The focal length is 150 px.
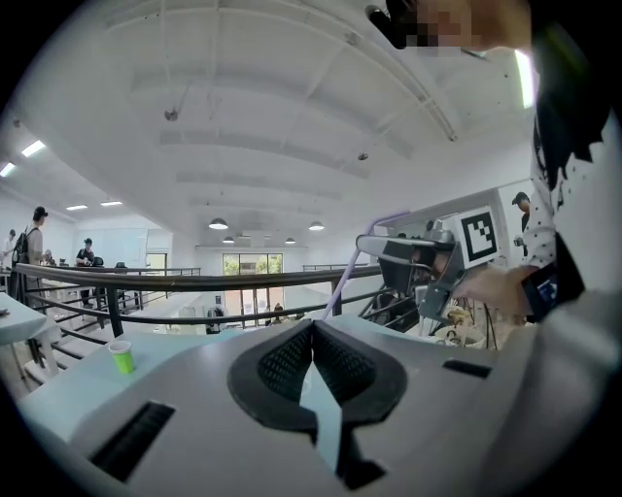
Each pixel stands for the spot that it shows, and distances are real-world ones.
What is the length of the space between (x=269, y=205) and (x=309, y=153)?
302.0cm

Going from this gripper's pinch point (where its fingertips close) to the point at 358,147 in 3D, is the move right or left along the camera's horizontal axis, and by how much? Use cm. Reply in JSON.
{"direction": "right", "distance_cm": 113.7}

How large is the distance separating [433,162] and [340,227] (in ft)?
13.018

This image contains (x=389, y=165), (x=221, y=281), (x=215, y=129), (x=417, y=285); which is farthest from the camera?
(x=389, y=165)

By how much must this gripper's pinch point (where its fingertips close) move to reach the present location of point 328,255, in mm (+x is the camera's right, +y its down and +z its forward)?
(761, 297, 6733)

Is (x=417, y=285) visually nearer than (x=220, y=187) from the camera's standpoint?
Yes

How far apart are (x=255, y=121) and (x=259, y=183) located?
2151 mm

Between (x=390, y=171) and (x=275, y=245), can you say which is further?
(x=275, y=245)

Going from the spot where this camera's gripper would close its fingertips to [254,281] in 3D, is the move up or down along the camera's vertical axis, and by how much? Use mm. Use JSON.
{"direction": "down", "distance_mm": 129}

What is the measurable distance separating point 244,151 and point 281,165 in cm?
106.3

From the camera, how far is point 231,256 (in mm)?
6303

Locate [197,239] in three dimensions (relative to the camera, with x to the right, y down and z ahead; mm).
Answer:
(-5101, -407, 5643)

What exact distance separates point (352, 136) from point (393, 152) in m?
1.283

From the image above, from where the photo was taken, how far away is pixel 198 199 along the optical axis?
4.564 metres

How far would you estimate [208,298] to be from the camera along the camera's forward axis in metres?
6.820

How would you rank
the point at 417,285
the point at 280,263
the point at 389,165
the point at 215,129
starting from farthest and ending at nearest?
the point at 280,263
the point at 389,165
the point at 215,129
the point at 417,285

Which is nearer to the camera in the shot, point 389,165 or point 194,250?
point 389,165

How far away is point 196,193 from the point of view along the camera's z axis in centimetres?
418.2

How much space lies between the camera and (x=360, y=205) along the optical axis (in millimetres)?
4946

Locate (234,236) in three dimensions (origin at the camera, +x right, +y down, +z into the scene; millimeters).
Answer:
(-3598, -562, 6426)

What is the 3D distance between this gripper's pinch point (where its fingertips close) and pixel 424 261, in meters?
0.153

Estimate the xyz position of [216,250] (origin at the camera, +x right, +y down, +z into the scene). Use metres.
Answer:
(-4.404, 0.121, 6.117)

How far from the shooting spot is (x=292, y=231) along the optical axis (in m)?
6.979

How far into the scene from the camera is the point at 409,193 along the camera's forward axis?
3.332 metres

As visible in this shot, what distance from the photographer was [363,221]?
192.57 inches

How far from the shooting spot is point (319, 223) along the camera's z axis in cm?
496.7

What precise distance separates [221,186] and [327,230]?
470.7cm
